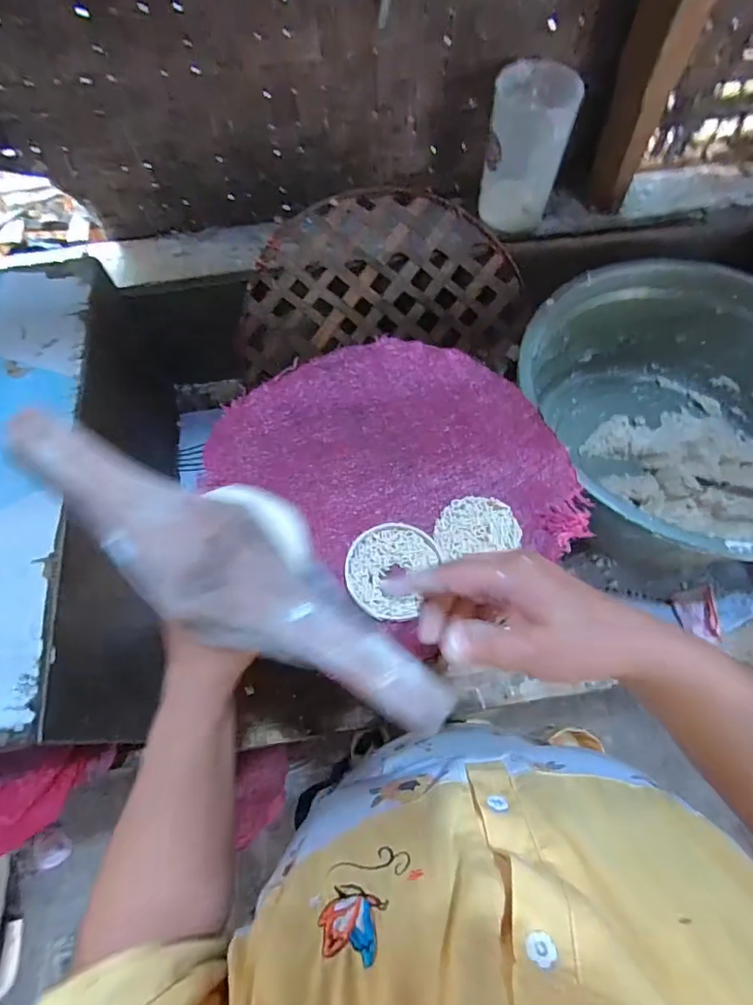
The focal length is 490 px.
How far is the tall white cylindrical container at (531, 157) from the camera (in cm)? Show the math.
Opposite edges: (551, 60), (494, 231)
Physical span ≈ 25.6 cm
Span in the image = √((551 − 494)² + (231 − 60)²) = 180 px
Depth = focal length × physical span / span in the image = 490 × 25.6 / 180 = 69.7 cm
